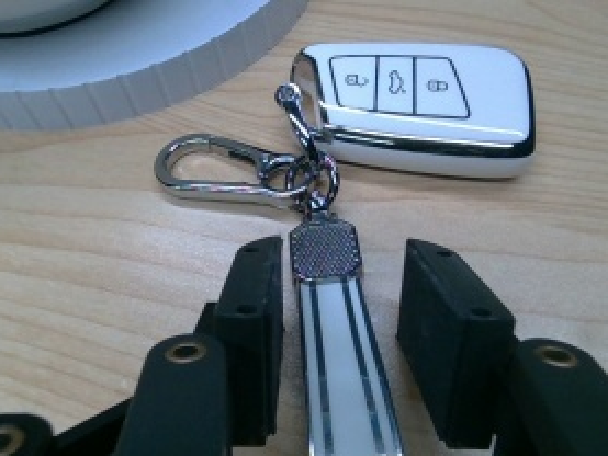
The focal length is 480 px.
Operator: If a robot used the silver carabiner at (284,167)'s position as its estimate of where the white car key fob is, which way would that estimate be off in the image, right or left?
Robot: Left.
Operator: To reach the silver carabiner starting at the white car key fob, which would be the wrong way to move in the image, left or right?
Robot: Right.
